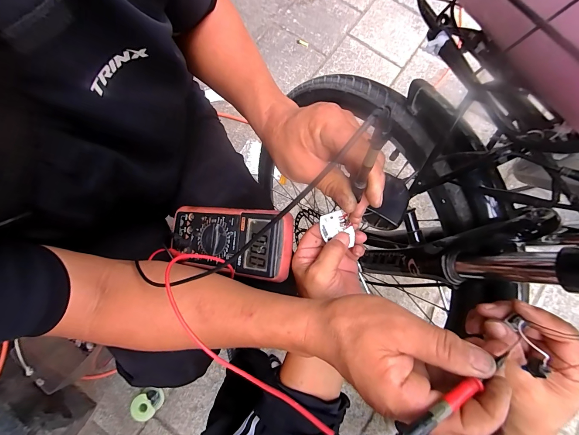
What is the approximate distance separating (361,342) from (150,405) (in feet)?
2.498

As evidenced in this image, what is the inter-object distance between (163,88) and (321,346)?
0.282 metres

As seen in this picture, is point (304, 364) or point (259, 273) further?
point (259, 273)

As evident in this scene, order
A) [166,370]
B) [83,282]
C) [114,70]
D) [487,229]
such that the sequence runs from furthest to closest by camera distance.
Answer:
[166,370]
[487,229]
[83,282]
[114,70]

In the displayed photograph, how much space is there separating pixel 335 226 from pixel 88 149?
25.1cm

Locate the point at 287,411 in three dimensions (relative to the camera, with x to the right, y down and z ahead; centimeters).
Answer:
(-0.2, 20.4, 30.1)

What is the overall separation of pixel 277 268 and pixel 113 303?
173 millimetres

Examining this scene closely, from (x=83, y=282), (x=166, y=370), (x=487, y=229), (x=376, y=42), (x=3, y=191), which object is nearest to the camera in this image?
(x=3, y=191)

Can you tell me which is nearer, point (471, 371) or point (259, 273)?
point (471, 371)

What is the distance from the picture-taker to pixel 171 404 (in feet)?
2.536

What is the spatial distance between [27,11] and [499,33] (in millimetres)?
329

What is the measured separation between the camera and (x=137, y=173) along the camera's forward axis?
11.91 inches

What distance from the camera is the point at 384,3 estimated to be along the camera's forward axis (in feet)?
3.674

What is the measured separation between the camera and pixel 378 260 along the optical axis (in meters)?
0.404

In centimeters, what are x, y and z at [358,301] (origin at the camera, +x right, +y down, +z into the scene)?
(5.7, 6.9, 23.7)

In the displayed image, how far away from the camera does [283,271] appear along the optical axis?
34.7cm

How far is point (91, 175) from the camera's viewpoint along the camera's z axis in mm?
252

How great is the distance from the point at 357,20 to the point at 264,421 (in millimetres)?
1283

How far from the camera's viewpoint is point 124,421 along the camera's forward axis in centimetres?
75.7

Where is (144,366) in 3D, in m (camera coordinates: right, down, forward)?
(-0.181, 0.185, 0.351)

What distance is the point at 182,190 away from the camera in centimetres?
44.9

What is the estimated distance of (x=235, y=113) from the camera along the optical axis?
38.06 inches

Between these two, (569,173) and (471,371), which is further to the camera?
(569,173)
